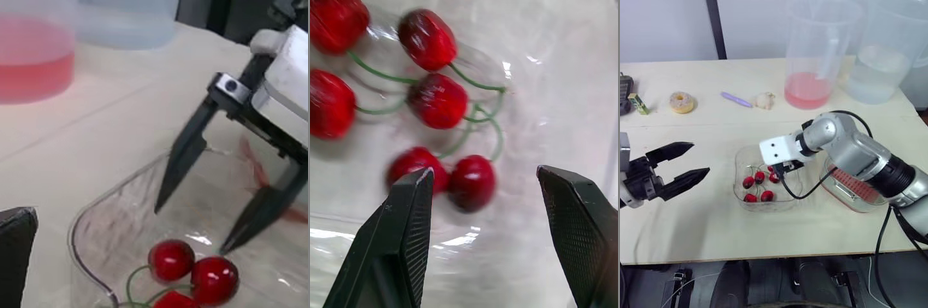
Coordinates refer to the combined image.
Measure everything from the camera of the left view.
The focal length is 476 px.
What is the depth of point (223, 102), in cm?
26.5
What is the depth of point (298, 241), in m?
0.370
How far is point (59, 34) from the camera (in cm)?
48.7
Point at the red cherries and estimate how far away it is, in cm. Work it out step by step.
Location: (213, 279)
Edges: (215, 256), (215, 306)
Size in the image = 306 - 256 = 50 px
Real size ~ 3.0 cm
Depth = focal length * real size / size in the image = 476 * 3.0 / 50 = 28.6 cm
